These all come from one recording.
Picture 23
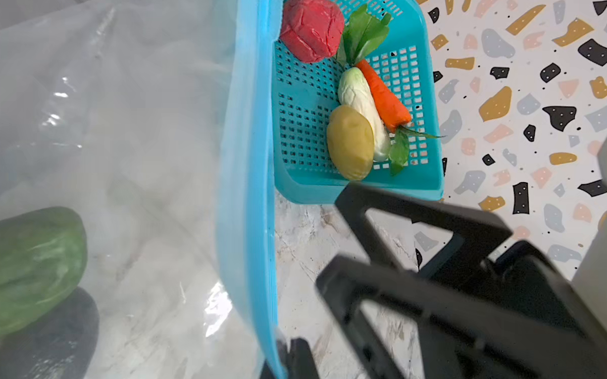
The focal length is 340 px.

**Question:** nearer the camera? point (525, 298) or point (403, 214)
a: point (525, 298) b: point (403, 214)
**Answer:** a

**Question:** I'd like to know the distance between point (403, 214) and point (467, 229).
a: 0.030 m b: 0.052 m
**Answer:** a

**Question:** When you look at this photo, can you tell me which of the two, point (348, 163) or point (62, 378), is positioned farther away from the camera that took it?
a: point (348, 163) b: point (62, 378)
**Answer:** a

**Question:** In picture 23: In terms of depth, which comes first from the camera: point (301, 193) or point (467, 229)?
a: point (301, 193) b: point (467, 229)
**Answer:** b

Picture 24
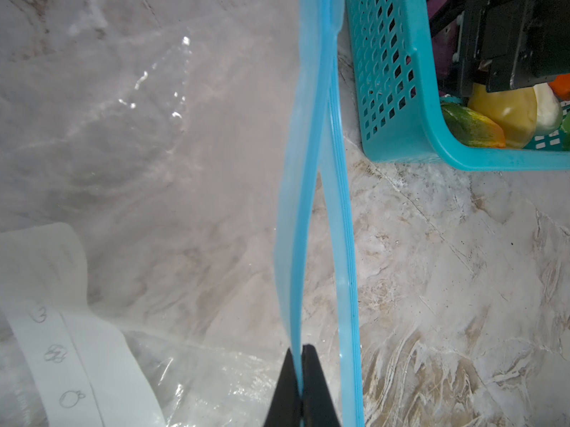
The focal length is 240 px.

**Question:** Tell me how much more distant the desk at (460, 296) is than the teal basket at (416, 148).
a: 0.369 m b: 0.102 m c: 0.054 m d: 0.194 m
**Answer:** b

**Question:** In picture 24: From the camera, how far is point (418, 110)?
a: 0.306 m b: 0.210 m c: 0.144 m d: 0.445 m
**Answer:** c

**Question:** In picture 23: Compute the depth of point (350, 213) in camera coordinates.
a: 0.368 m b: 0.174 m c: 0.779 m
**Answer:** b

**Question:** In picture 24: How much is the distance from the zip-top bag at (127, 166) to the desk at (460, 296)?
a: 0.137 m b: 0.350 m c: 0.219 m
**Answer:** b

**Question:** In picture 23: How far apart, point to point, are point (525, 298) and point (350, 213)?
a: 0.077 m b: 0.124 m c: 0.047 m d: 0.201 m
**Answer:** a

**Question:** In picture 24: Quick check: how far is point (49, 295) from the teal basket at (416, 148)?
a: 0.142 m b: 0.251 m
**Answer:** b

